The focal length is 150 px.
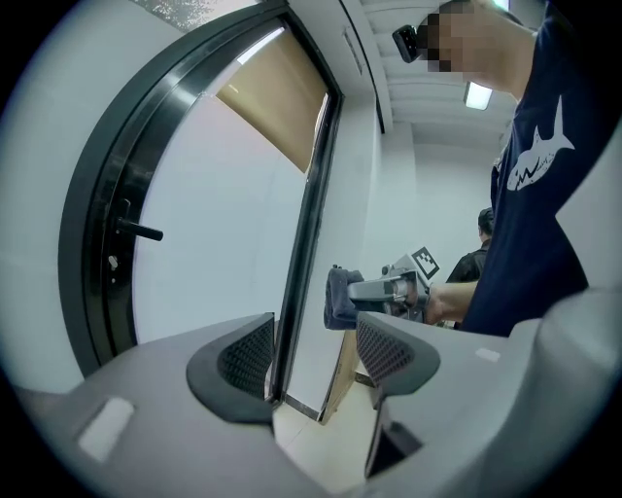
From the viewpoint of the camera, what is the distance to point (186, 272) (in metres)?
0.363

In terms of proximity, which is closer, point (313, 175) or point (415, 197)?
point (313, 175)

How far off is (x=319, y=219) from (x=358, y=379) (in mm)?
1213

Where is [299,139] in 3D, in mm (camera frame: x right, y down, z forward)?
(-66, -559, 670)

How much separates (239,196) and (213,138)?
220mm

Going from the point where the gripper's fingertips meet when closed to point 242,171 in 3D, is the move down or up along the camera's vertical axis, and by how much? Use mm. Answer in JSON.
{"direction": "up", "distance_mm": 328}

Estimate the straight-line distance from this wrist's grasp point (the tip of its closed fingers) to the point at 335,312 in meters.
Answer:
0.091

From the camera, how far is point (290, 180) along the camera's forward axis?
2.286ft

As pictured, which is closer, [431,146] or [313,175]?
[313,175]

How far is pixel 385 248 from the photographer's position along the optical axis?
1.108m

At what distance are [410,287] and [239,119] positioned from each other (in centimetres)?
70.5

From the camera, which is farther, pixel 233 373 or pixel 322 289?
pixel 322 289

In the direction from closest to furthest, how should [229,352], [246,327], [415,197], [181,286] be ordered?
[229,352], [246,327], [181,286], [415,197]

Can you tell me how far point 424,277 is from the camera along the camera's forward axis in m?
0.199

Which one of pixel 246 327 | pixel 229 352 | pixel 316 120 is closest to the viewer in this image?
pixel 229 352

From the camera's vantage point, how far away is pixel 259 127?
47.9 cm

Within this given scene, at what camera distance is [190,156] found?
31.4 centimetres

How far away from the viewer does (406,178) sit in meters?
1.082

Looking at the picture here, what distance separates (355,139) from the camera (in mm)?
832

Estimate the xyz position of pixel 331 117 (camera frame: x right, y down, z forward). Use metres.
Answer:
(0.143, -0.948, 0.869)

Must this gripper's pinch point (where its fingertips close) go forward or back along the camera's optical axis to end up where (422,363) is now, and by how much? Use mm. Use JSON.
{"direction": "back", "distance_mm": 62}

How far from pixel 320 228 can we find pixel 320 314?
518 mm

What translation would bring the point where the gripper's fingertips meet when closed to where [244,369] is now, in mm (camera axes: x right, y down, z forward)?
(-50, 23, -39)

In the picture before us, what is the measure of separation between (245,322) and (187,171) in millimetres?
476

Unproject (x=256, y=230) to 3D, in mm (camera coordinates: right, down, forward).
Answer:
(-231, -66, 578)

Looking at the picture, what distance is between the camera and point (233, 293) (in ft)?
1.693

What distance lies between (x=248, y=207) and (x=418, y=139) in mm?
1846
